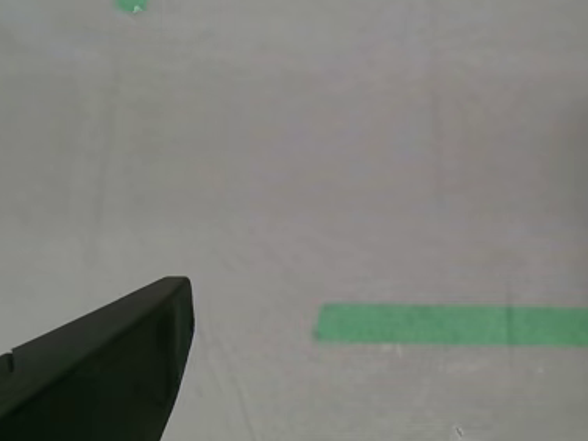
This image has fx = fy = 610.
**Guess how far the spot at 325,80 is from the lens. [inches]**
I'd estimate 13.2 inches.

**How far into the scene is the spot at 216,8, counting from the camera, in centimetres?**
Roughly 35.2 centimetres from the viewpoint.

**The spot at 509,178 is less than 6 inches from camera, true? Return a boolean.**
False

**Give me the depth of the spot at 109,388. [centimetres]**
Its depth is about 8.2 centimetres.

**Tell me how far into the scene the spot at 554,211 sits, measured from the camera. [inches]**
12.0 inches, roughly.

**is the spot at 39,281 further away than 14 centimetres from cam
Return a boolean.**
True

